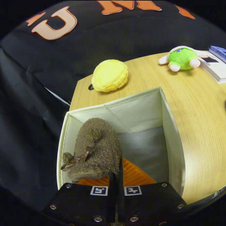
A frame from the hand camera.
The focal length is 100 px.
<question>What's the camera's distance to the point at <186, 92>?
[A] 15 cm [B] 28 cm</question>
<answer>[B]</answer>
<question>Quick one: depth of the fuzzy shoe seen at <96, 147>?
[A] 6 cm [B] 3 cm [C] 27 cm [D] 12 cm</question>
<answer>[D]</answer>
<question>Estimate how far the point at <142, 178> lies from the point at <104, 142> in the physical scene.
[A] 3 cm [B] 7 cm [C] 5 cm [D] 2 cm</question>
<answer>[B]</answer>
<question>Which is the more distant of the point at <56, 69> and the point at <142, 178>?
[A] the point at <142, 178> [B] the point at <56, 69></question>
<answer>[B]</answer>
